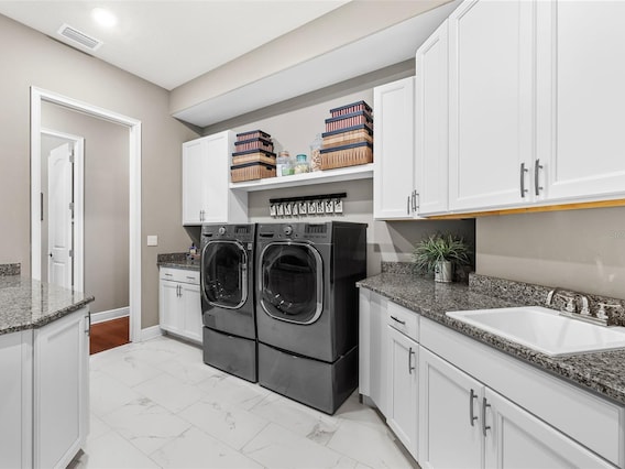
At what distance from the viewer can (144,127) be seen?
3.21m

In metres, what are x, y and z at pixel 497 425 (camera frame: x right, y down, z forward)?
(0.62, 0.64, 1.04)

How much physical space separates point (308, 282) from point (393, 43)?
1.85 m

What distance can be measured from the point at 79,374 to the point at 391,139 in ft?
7.54

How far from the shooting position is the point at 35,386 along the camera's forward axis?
44.2 inches

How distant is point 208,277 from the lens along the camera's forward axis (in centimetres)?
268

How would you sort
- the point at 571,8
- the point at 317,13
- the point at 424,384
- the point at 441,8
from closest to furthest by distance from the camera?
the point at 571,8 < the point at 424,384 < the point at 441,8 < the point at 317,13

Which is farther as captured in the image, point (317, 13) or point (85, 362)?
point (317, 13)

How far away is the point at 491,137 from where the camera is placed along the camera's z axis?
1433mm

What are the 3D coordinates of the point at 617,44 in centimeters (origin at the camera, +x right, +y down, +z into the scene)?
(98, -61, 102)

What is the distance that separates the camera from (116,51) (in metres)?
2.66

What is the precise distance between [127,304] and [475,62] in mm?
4861

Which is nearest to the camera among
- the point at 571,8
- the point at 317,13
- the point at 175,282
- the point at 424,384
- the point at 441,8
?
the point at 571,8

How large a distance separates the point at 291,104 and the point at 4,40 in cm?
234

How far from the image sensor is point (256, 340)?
2402 millimetres

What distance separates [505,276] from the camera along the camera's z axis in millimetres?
1711

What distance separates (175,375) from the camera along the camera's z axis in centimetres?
249

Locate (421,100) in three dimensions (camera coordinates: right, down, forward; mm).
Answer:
(677, -835, 1904)

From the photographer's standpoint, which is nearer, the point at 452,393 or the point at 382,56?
the point at 452,393

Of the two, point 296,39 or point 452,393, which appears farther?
point 296,39

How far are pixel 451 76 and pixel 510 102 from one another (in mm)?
426

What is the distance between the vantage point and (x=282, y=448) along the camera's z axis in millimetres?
1700

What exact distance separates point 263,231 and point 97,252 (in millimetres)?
2986
